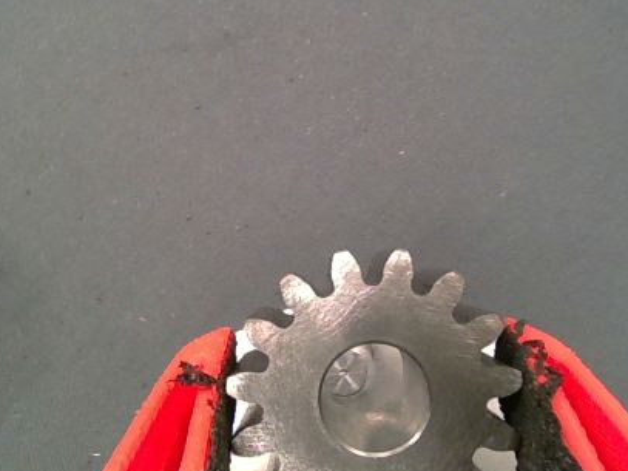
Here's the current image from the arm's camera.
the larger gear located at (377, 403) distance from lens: 3 in
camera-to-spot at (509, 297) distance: 7 in
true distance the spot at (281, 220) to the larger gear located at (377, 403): 4 in
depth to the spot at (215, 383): 3 in
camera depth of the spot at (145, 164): 7 in
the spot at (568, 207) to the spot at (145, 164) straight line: 5 in
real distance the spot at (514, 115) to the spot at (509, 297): 2 in
